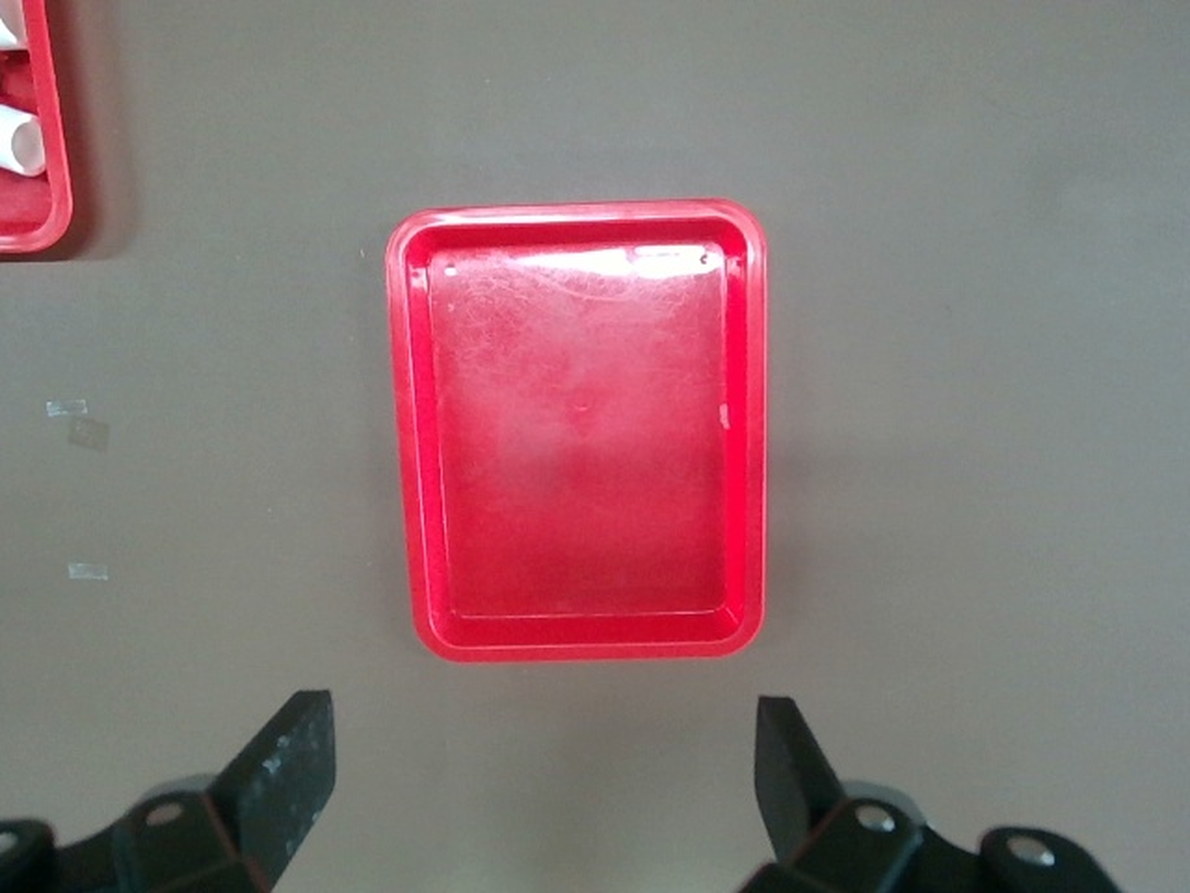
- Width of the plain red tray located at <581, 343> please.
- about 26.6 centimeters
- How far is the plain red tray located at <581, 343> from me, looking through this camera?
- about 53.8 centimeters
